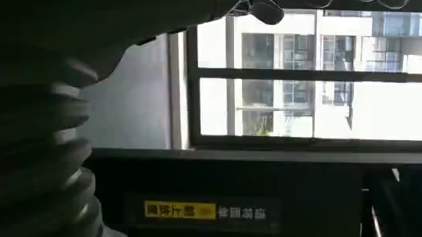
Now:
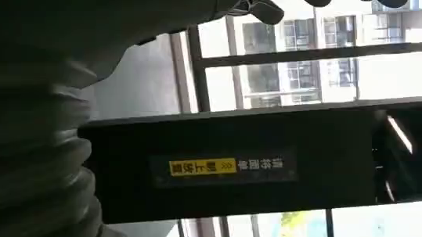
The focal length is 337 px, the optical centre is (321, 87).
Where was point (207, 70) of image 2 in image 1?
[201, 79]
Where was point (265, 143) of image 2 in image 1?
[249, 191]
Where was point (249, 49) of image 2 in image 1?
[246, 60]
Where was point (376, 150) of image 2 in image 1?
[364, 211]
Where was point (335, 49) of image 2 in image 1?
[332, 71]
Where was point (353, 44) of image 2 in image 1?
[351, 64]
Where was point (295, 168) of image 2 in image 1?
[278, 221]
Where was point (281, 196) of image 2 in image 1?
out of view
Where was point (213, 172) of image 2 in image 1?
[191, 217]
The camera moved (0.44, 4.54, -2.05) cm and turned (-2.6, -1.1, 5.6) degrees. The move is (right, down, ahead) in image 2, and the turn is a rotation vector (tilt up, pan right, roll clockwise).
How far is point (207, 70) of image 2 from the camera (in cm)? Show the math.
Match in image 1: (201, 79)
Lens distortion: small
With the camera's turn undone = (201, 79) rotated by (2.6, 1.1, -5.6) degrees = (207, 75)
Disparity in y = 75 - 70 = 5 px, too small to triangulate
Depth ~ 255.6 cm
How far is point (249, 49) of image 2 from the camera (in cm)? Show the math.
Match in image 1: (246, 60)
Lens distortion: small
With the camera's turn undone = (246, 60) rotated by (2.6, 1.1, -5.6) degrees = (249, 52)
Disparity in y = 52 - 49 = 3 px, too small to triangulate
Depth ~ 250.4 cm
